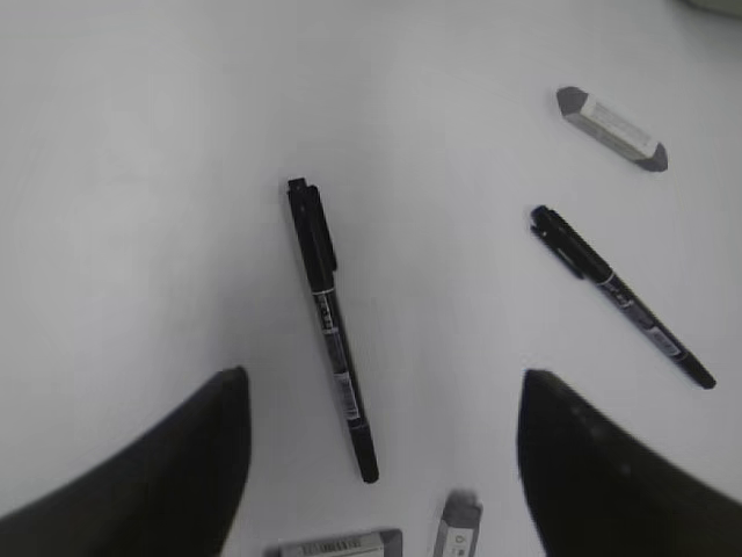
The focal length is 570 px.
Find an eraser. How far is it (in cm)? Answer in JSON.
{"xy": [583, 110], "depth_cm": 26.6}
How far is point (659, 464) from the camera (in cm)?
8.3
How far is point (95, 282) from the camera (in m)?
0.230
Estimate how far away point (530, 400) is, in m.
0.112
